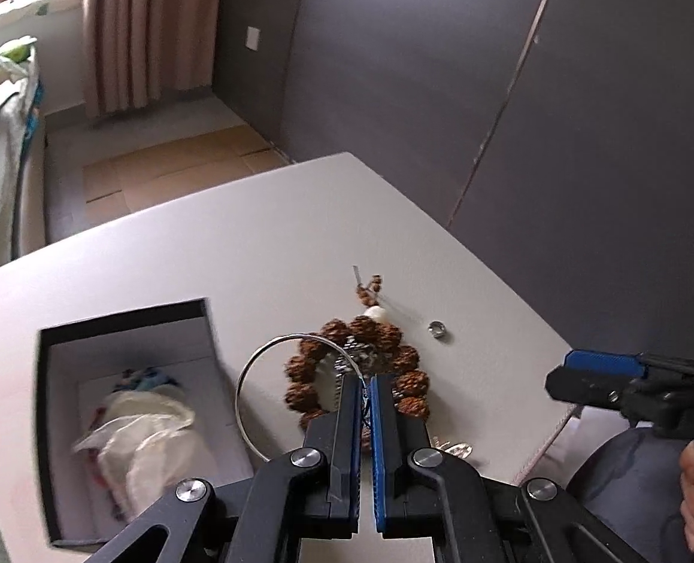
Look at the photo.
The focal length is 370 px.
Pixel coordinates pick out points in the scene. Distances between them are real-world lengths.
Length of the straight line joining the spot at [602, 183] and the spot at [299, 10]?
About 94.9 cm apart.
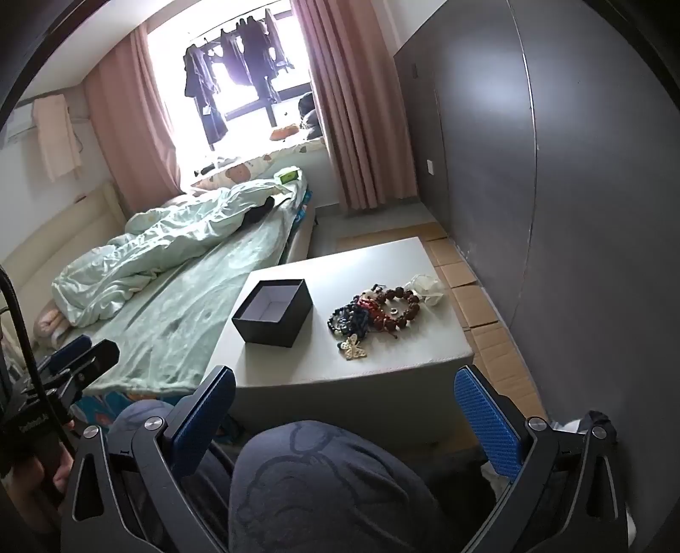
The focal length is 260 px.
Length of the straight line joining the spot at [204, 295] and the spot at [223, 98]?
About 266.8 cm apart.
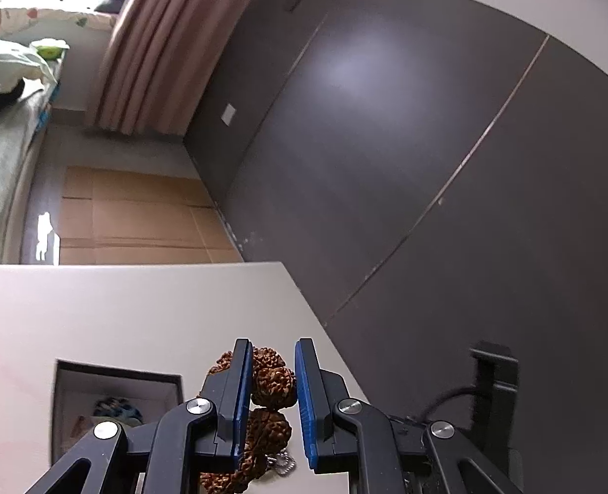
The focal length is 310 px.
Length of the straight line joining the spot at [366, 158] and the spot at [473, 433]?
About 74.4 cm apart.
